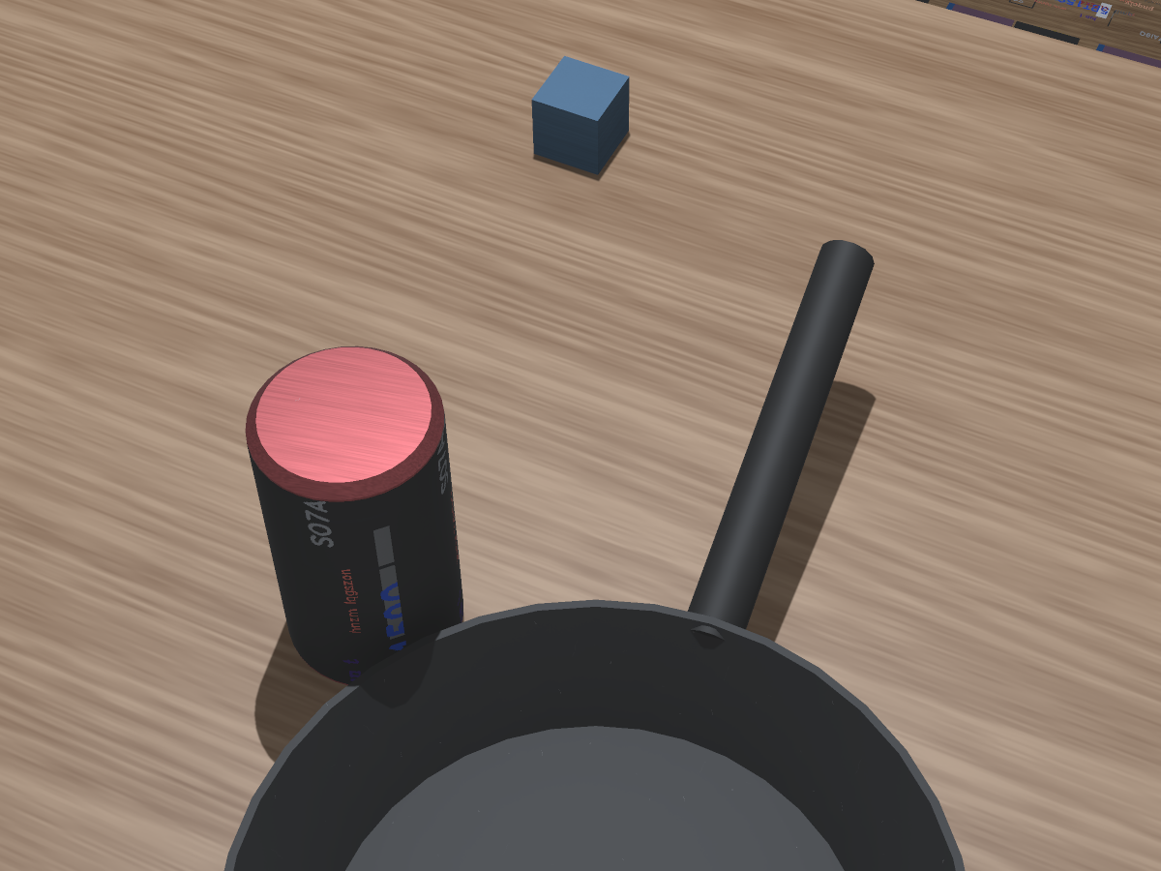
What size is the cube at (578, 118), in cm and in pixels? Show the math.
Actual span ≈ 4.5 cm
Edges: (564, 162), (596, 66)
Span in the image = √((596 - 564)² + (162 - 66)²) = 101 px
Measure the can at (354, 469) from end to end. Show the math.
Actual span ≈ 11.4 cm
Edges: (327, 348), (395, 651)
Span in the image = √((395 - 327)² + (651 - 348)²) = 311 px
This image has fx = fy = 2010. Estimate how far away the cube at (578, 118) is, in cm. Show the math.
Depth = focal length · actual span / span in the image = 2010 · 4.5 / 101 = 89.6 cm
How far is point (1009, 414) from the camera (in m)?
0.82
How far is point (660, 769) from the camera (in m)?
0.71
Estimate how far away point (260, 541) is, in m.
0.78
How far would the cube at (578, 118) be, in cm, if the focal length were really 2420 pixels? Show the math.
Depth = focal length · actual span / span in the image = 2420 · 4.5 / 101 = 107.8 cm
